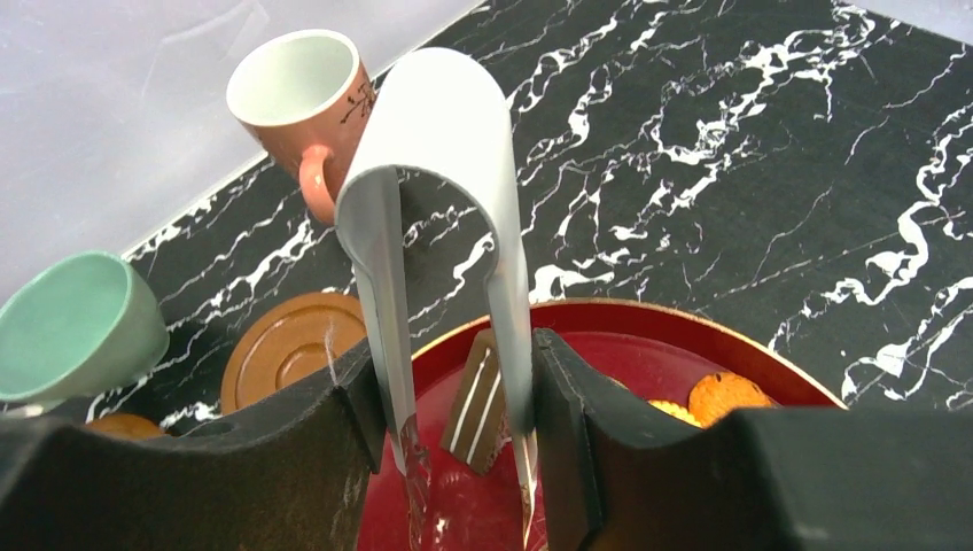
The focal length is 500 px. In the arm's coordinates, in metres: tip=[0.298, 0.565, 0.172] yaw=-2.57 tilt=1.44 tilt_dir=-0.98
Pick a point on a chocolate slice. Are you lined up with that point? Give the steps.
Chocolate slice: at (476, 405)
Where the gripper would land if it went straight down: (518, 450)
Gap right in the picture ≈ -0.018 m
Gap up in the picture ≈ 0.019 m
Picture right, in the arm's axes = (cos(yaw), sin(yaw)) = (cos(-2.57), sin(-2.57)) = (-0.841, -0.541)
Picture up, in the arm's axes = (-sin(yaw), cos(yaw)) = (0.541, -0.841)
Move = gap right × picture right + gap up × picture up = -0.018 × (-0.841, -0.541) + 0.019 × (0.541, -0.841) = (0.025, -0.006) m
New position = tip + move = (0.298, 0.565) + (0.025, -0.006) = (0.323, 0.559) m
Distance to move = √(0.025² + (-0.006)²) = 0.026 m
Lined up (within 0.02 m)? 0.026 ≥ 0.02, so no
